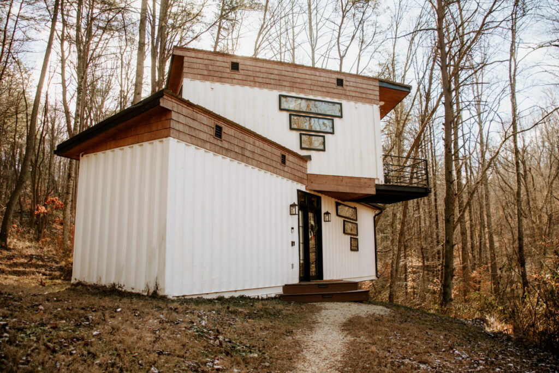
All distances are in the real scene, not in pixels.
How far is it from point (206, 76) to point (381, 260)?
15.9 metres

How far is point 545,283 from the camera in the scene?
22.4 feet

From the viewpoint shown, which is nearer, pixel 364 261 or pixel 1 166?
pixel 364 261

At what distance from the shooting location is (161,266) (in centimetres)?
618

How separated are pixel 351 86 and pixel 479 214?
16665mm

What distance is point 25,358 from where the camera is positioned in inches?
120

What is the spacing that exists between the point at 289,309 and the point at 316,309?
0.88 meters

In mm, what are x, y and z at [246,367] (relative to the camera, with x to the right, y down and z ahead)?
(-356, 1949, 4113)

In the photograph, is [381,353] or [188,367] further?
[381,353]

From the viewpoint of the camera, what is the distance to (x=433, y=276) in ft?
69.4

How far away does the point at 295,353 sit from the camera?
4.93 m

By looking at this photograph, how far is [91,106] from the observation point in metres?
19.2

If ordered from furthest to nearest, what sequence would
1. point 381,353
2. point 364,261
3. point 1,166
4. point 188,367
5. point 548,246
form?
point 1,166 → point 364,261 → point 548,246 → point 381,353 → point 188,367

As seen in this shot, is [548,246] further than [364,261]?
No

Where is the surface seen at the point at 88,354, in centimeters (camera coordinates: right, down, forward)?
(-172, 151, 343)

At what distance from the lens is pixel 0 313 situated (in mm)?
3875

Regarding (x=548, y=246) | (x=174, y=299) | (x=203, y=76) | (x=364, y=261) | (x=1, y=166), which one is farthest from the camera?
(x=1, y=166)

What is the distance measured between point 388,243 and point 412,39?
36.9ft

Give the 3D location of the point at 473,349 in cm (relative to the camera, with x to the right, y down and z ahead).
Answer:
(311, 262, 612)

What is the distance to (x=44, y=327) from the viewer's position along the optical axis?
374 centimetres

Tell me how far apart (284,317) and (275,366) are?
2.56m

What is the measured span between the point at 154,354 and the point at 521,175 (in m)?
17.4

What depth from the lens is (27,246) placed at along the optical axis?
12117mm
